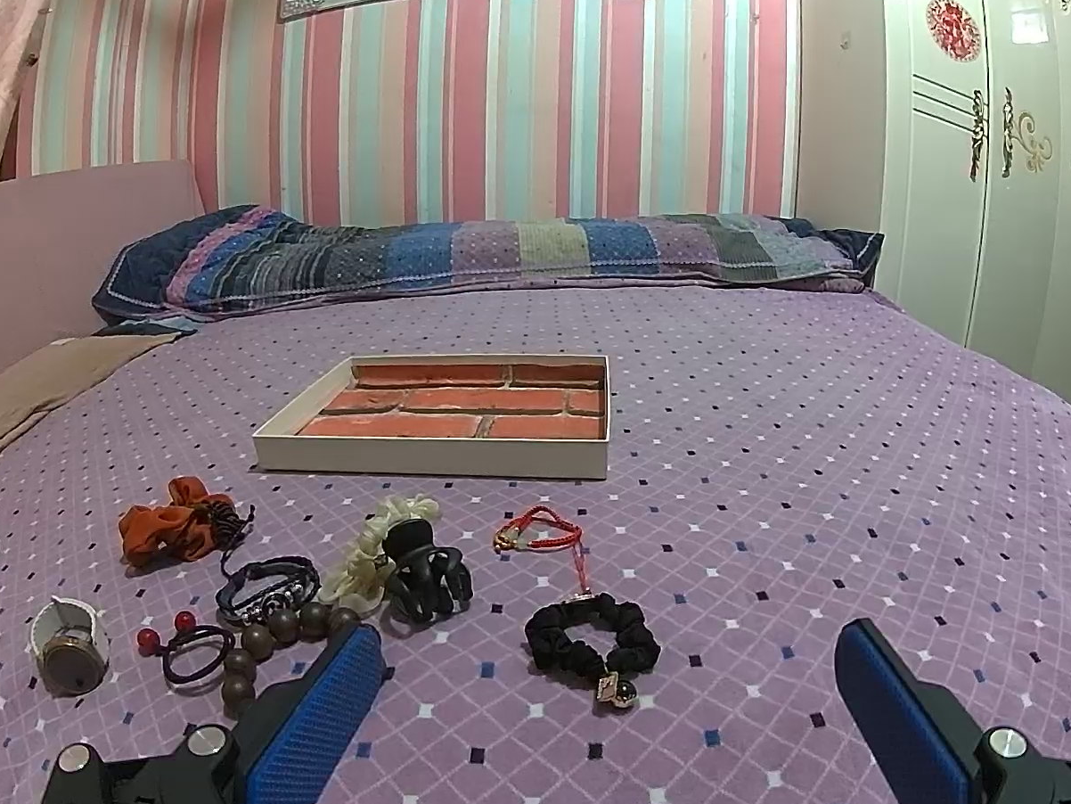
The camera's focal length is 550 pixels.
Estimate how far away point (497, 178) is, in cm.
169.4
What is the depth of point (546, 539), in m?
0.364
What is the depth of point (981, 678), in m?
0.239
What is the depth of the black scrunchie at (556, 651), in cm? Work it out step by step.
Actual span ≈ 5.9 cm
Edge pixels: (532, 653), (645, 627)
Apparent span = √((645 - 532)² + (653 - 627)²) = 116 px
Depth = focal length × actual span / apparent span = 550 × 5.9 / 116 = 28.0 cm
